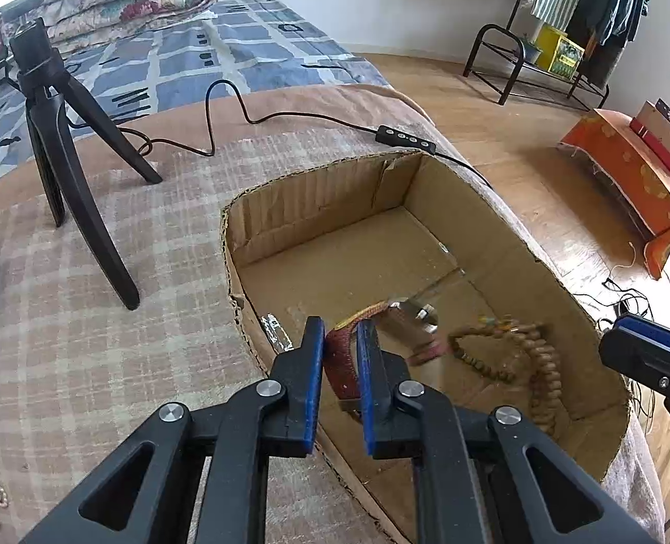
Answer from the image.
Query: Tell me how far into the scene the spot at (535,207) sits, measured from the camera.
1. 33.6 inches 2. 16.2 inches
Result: 1
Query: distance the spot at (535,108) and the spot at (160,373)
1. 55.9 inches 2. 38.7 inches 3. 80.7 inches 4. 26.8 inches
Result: 3
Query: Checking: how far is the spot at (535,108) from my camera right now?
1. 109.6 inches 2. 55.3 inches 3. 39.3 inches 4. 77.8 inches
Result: 2
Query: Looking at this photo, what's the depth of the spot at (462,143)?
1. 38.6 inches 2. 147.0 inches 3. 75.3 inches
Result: 1
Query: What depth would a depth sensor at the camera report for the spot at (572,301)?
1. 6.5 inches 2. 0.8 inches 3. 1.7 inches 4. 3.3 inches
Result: 1
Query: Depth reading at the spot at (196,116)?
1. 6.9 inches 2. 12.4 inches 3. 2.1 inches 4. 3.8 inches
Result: 2
